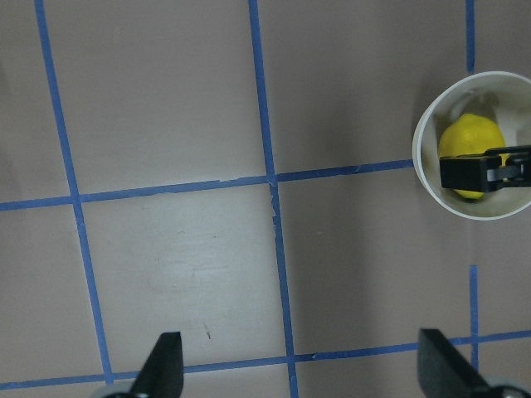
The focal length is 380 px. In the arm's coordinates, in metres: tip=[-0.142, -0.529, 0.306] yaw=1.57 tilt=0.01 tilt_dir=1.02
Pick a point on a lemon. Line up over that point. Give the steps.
Lemon: at (473, 134)
Spot straight below the gripper: (276, 216)
Error right in the image ≈ 0.206 m
Error up in the image ≈ 0.093 m
Image right, in the arm's axes = (cos(yaw), sin(yaw)) = (cos(1.57), sin(1.57)) = (0.001, 1.000)
Image up, in the arm's axes = (-sin(yaw), cos(yaw)) = (-1.000, 0.001)
Move = error right * image right + error up * image up = 0.206 * (0.001, 1.000) + 0.093 * (-1.000, 0.001) = (-0.093, 0.206) m
Target = tip + move = (-0.142, -0.529) + (-0.093, 0.206) = (-0.235, -0.323) m
Length of the move = sqrt((-0.093)^2 + 0.206^2) = 0.226 m
Already lined up (within 0.02 m)? 0.226 >= 0.02, so no
